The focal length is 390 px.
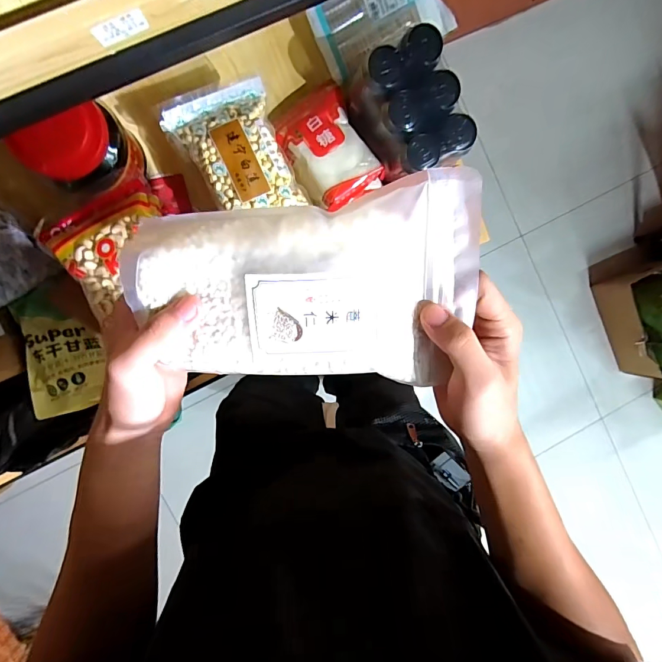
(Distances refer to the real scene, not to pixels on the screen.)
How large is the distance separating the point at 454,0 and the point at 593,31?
442mm

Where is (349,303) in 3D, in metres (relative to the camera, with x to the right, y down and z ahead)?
(0.011, -0.016, 0.234)

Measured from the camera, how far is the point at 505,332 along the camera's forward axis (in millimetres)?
256

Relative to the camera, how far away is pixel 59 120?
477 mm

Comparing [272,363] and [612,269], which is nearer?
[272,363]

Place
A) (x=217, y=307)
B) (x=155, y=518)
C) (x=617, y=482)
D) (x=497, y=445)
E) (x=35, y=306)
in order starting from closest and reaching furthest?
(x=217, y=307)
(x=497, y=445)
(x=155, y=518)
(x=35, y=306)
(x=617, y=482)

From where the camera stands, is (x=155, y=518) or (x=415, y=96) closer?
(x=155, y=518)

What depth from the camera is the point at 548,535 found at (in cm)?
29.3

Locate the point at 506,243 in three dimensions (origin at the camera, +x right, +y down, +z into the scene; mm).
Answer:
(595, -296, 1336)

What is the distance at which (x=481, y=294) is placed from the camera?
25.0 cm

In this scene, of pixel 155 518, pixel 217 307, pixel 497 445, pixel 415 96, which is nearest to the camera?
pixel 217 307

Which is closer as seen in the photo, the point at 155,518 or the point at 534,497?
the point at 534,497

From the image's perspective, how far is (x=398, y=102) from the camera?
0.566 metres

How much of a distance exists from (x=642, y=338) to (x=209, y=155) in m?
1.351

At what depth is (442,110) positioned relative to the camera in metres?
0.597

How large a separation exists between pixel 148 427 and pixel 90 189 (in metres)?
0.477

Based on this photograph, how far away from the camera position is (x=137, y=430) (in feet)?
0.872

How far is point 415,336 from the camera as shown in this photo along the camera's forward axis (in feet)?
0.865

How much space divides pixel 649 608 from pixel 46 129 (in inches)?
84.11

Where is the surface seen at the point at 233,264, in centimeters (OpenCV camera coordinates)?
(-5.8, -3.9, 23.3)

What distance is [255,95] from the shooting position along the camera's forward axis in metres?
0.576

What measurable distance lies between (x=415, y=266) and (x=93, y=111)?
0.491 meters

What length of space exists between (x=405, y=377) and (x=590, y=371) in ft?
4.467
